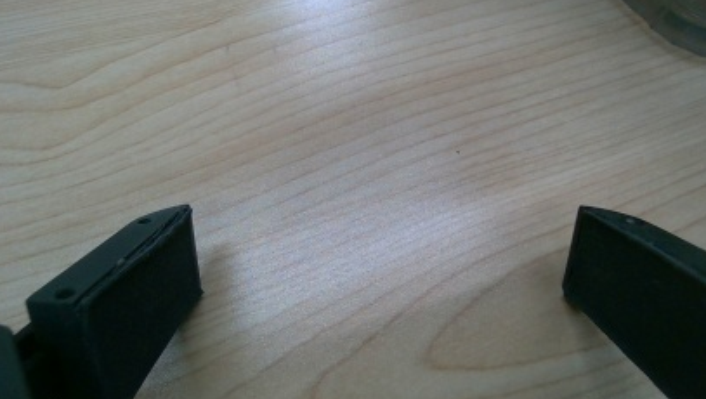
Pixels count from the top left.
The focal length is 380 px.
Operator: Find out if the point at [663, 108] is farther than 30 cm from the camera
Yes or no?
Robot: No
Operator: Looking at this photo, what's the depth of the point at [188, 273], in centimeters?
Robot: ~8.1 cm
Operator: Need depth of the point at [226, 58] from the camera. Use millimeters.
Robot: ~130 mm
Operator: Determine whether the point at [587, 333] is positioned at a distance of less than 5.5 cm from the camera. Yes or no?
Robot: No
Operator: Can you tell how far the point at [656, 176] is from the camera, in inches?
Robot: ~4.4 in
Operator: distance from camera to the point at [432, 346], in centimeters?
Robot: ~9.1 cm
